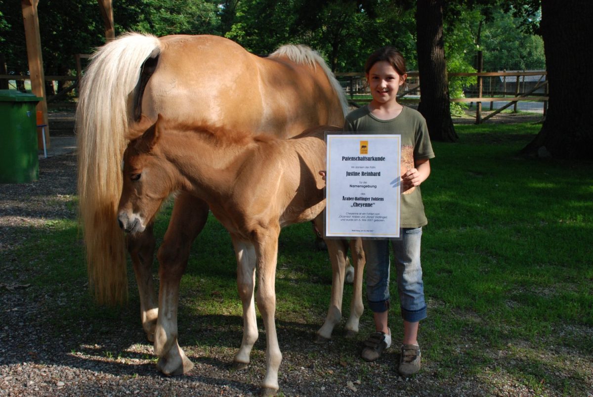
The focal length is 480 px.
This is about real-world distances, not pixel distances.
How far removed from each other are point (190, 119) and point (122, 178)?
57 centimetres

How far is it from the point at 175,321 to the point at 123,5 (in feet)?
65.9

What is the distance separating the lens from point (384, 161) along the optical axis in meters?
2.79

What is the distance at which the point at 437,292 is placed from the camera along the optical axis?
4238mm

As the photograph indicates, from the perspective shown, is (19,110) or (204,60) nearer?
(204,60)

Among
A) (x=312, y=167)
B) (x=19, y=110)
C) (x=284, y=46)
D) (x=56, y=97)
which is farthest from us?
(x=56, y=97)

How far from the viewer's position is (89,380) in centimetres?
300

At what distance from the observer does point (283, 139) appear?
3279 millimetres

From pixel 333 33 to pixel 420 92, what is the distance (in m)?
10.0

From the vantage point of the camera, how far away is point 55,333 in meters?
3.60

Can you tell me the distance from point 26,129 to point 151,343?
6.65 m

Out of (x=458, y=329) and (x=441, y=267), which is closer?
(x=458, y=329)

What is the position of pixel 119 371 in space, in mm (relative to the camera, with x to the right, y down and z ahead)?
(-1145, 1118, 3127)

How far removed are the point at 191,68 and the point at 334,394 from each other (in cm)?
225

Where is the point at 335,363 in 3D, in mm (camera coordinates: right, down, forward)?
(260, 1103, 3244)

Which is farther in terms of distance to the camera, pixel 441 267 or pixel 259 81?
pixel 441 267

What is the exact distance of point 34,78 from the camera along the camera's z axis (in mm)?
11016

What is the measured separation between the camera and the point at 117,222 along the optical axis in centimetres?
279

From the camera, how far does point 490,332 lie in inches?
140

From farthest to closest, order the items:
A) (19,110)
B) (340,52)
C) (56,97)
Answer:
(340,52) > (56,97) > (19,110)

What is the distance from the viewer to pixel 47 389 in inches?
114

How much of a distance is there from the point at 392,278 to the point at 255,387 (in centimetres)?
210

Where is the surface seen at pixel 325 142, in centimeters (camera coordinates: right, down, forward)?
(18, -33, 288)
